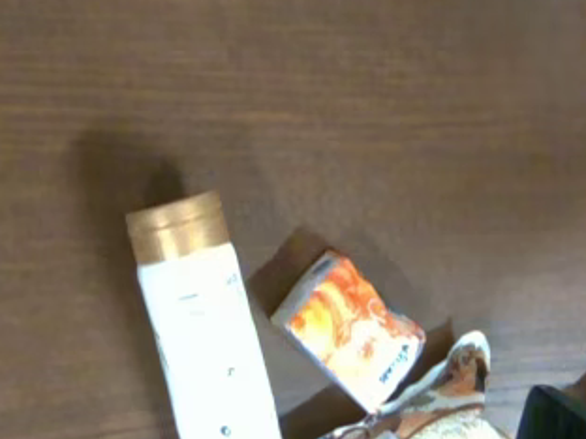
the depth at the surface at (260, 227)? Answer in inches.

approximately 13.4 inches

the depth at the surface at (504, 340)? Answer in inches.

approximately 15.7 inches

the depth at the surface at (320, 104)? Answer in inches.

approximately 13.8 inches

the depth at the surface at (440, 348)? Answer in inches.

approximately 15.1 inches

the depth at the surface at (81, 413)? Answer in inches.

approximately 12.3 inches

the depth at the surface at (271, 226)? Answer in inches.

approximately 13.5 inches

